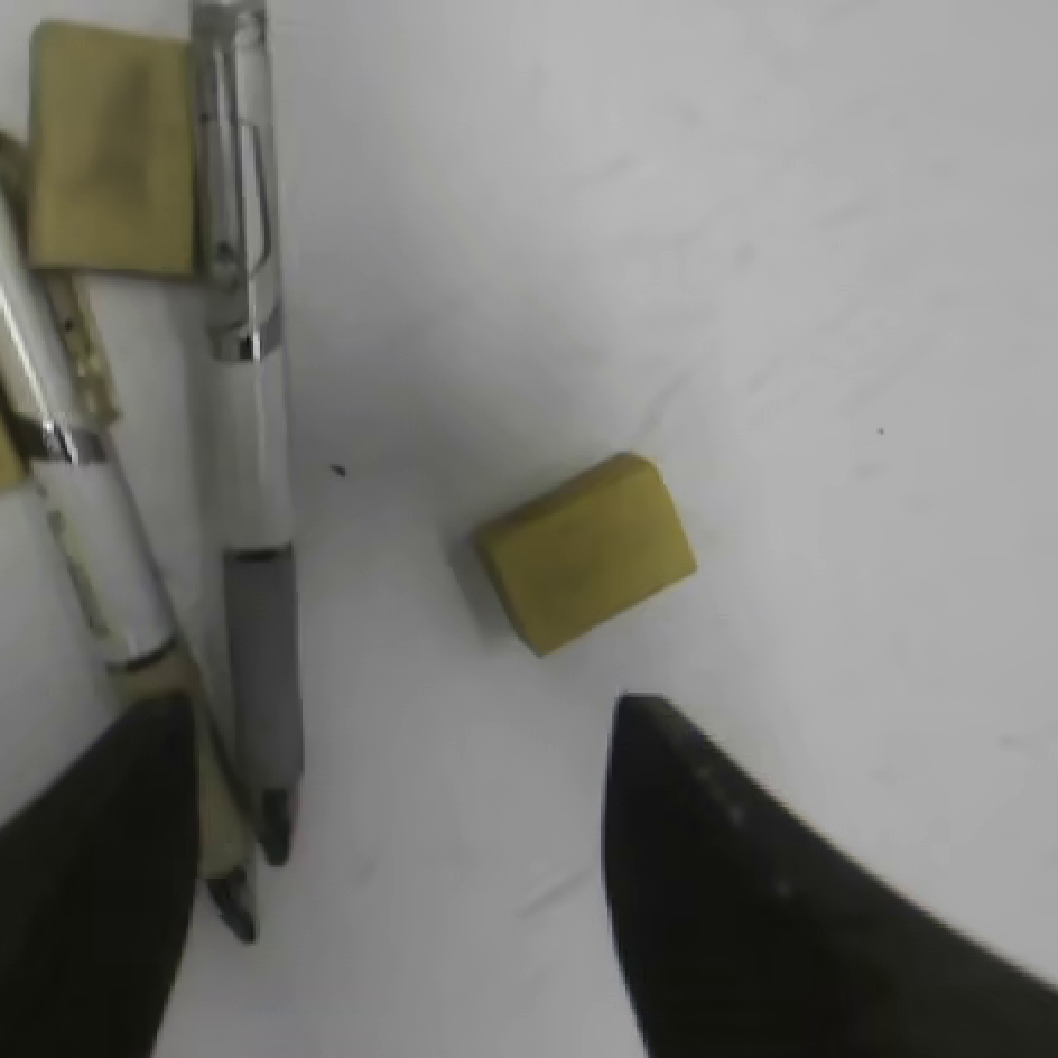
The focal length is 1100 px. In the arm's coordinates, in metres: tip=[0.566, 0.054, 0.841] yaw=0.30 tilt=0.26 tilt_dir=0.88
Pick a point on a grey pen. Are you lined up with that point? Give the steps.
Grey pen: pixel (249, 267)
Where the gripper would land: (307, 599)
Gap right in the image ≈ -0.009 m
Gap up in the image ≈ 0.055 m
Image right, in the arm's axes = (cos(yaw), sin(yaw)) = (cos(0.30), sin(0.30)) = (0.955, 0.296)
Image up, in the arm's axes = (-sin(yaw), cos(yaw)) = (-0.296, 0.955)
Move = gap right × image right + gap up × image up = -0.009 × (0.955, 0.296) + 0.055 × (-0.296, 0.955) = (-0.025, 0.050) m
Goal = tip + move = (0.566, 0.054) + (-0.025, 0.050) = (0.541, 0.104) m
Length of the move = √((-0.025)² + 0.050²) = 0.056 m
Lined up (within 0.02 m)? 0.056 ≥ 0.02, so no
